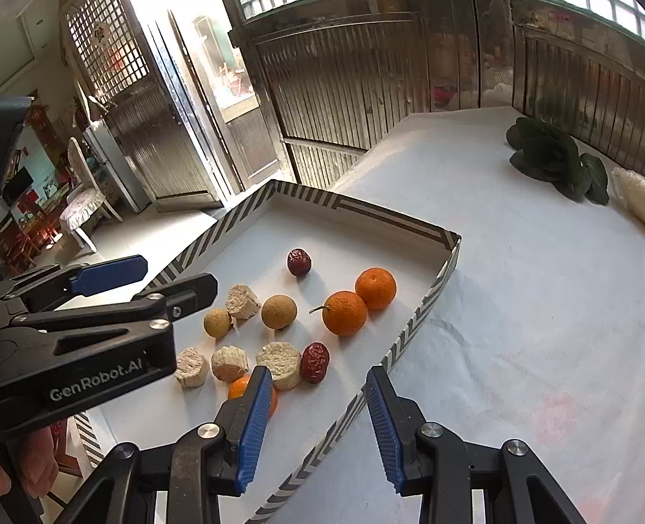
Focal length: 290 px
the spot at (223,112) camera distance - 166 centimetres
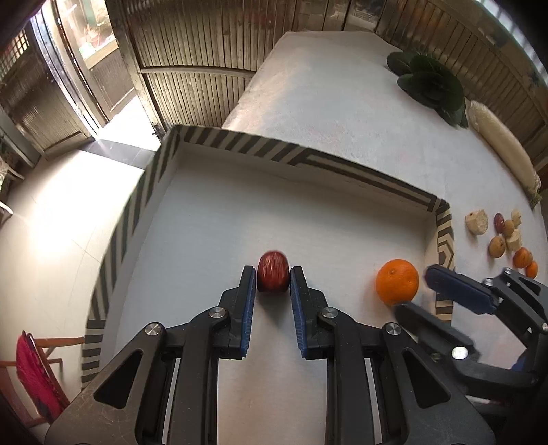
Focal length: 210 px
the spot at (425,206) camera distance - 14 centimetres
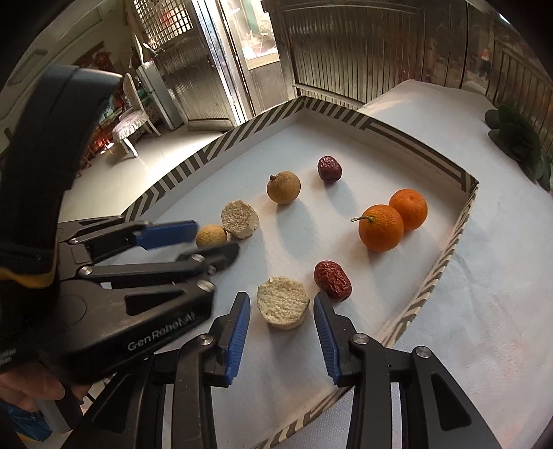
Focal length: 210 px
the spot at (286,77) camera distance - 83 centimetres
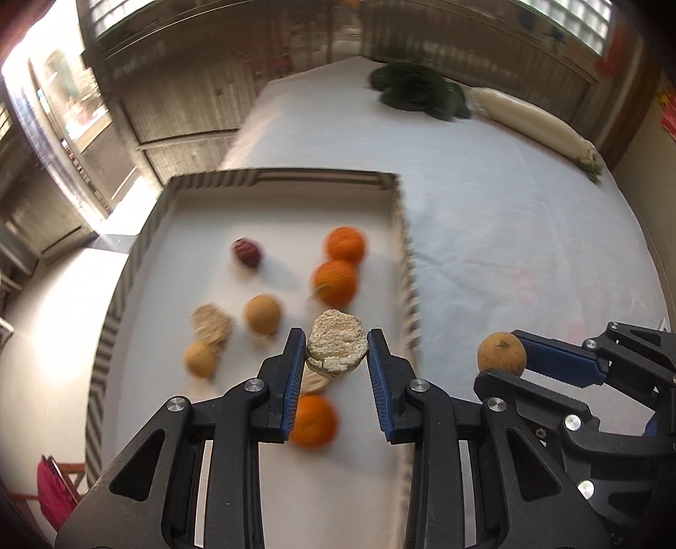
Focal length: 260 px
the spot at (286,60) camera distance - 47 centimetres
